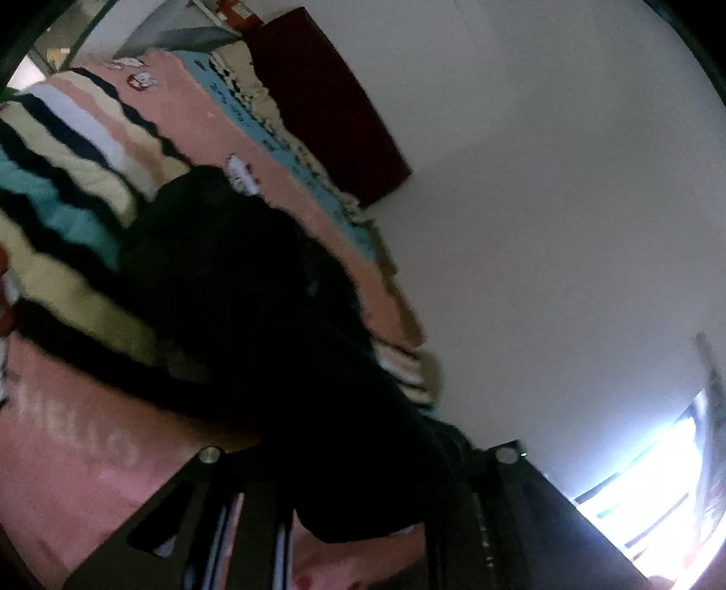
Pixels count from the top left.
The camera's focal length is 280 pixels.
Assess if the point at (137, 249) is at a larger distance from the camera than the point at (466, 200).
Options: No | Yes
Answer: No
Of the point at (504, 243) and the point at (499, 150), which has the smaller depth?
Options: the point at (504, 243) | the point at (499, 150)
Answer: the point at (504, 243)
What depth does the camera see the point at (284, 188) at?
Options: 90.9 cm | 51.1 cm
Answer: 90.9 cm
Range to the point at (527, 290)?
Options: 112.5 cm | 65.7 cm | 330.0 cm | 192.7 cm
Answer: 112.5 cm
